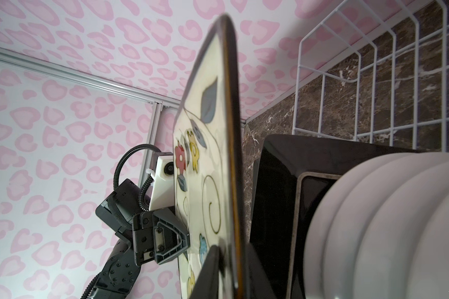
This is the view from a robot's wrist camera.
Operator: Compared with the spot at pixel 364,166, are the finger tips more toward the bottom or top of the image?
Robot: The finger tips are nearer the bottom of the image than the spot at pixel 364,166.
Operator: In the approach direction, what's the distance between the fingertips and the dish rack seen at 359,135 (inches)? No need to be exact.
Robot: 9 in from the fingertips.
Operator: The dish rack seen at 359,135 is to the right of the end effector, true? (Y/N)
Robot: Y
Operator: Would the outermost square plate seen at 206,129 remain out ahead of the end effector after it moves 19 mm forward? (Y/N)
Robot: Y
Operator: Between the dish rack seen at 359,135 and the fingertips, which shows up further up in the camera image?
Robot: The dish rack seen at 359,135 is further up in the camera image.
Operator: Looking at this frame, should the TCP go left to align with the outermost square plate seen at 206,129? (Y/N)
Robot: Y
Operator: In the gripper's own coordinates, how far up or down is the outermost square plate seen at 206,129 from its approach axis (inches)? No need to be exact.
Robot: Go 2 in up.
